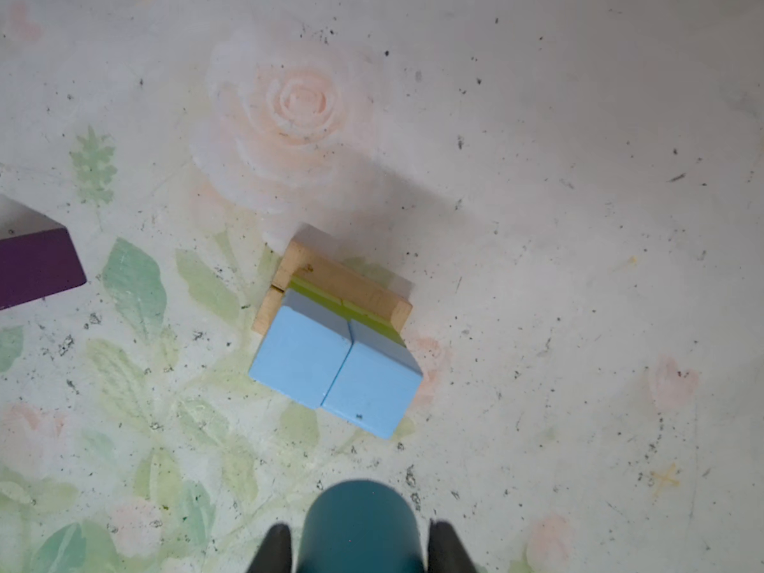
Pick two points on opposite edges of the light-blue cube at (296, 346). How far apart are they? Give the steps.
Actual span ≈ 3.0 cm
Edges: (267, 331), (340, 369)
Span in pixels = √((340 - 267)² + (369 - 331)²) = 82 px
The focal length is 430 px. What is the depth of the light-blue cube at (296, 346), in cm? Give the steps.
Depth = focal length · actual span / span in pixels = 430 · 3.0 / 82 = 15.7 cm
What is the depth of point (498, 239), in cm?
25.0
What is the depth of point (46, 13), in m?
0.204
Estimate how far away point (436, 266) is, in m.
0.249
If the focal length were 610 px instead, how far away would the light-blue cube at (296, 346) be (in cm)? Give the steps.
Depth = focal length · actual span / span in pixels = 610 · 3.0 / 82 = 22.3 cm
